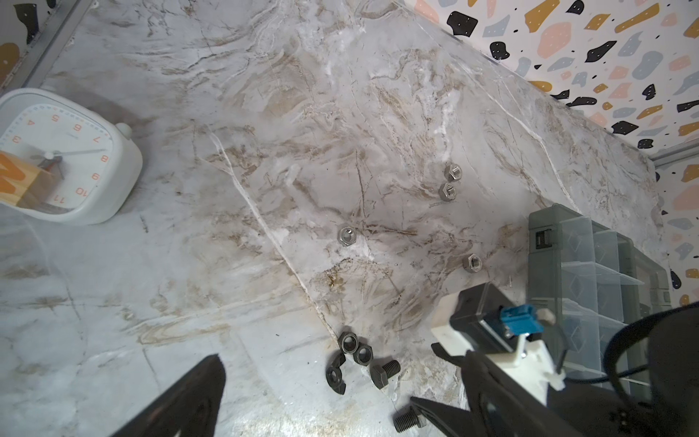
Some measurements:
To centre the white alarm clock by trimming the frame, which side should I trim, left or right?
Right
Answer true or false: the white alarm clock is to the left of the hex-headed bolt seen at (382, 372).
True
